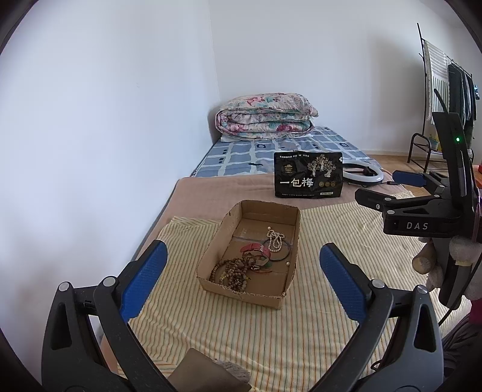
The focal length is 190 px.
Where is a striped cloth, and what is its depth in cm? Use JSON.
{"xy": [305, 335], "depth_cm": 23.4}
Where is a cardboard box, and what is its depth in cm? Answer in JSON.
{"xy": [245, 225], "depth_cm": 49.9}
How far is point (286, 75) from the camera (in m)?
1.443
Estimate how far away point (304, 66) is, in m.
1.374
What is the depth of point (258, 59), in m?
1.381
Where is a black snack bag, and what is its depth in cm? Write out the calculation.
Pixel: (303, 175)
Endpoints: (308, 152), (308, 198)
Size in pixels = 198 − 152 = 46 px
Physical size ≈ 15.1 cm
Depth = focal length × physical size / size in pixels = 190 × 15.1 / 46 = 62.4 cm
